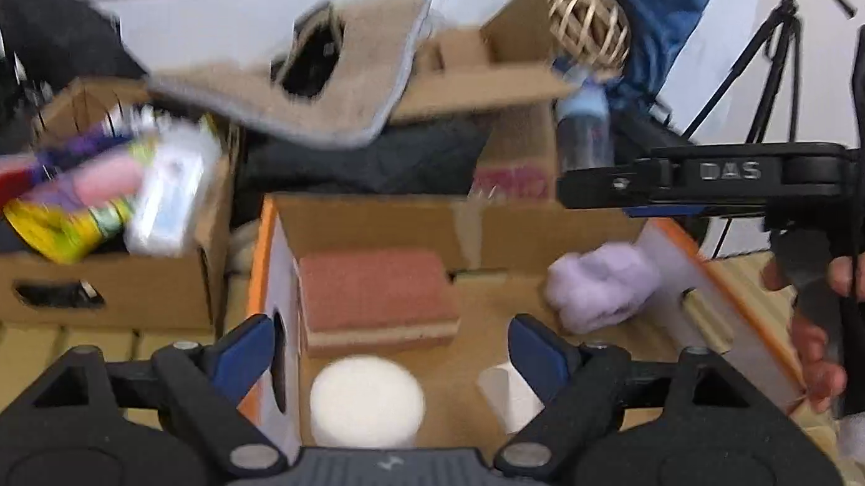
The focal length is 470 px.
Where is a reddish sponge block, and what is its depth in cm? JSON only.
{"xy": [375, 296], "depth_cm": 30.0}
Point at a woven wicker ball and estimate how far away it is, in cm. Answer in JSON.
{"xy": [587, 22], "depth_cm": 70.9}
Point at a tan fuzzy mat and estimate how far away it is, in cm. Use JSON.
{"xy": [334, 80], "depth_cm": 48.2}
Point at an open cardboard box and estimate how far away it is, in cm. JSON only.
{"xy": [459, 217], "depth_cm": 34.2}
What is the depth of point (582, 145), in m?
0.531
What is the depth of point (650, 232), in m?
0.373
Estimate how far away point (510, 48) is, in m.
0.650
